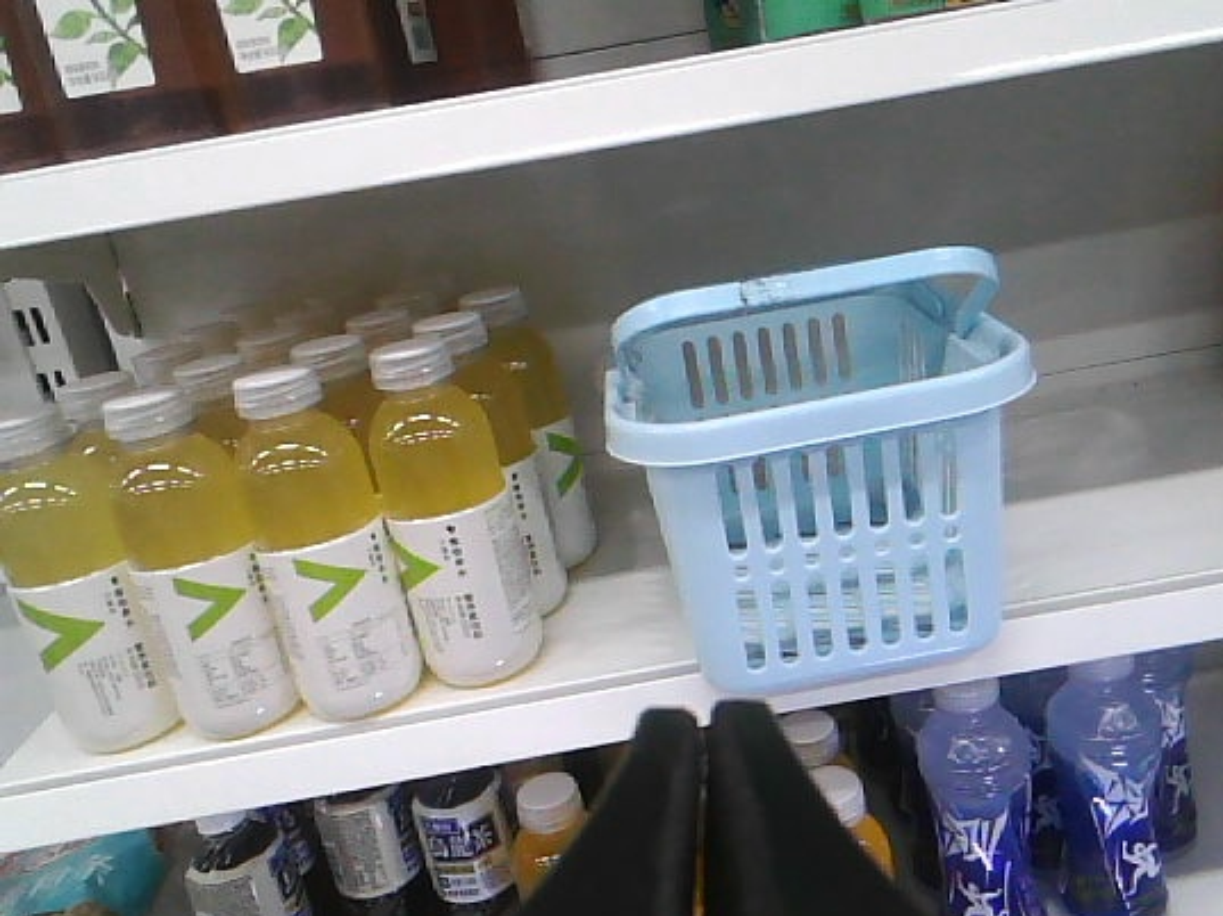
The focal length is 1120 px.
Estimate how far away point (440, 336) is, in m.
0.59
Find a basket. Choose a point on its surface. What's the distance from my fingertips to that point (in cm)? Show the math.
Where the fingertips would meet: at (705, 782), depth: about 12.0 cm
Basket: at (807, 415), depth: about 47.5 cm
Forward = object depth - fingertip depth = 47.5 - 12.0 = 35.5 cm
Right of the fingertips: about 4.4 cm
Down from the fingertips: about -6.7 cm
Total distance = sqrt(forward^2 + right^2 + down^2) = sqrt(35.5^2 + 4.4^2 + (-6.7)^2) = 36.4 cm
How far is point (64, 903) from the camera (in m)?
0.82
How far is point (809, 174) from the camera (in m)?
0.85
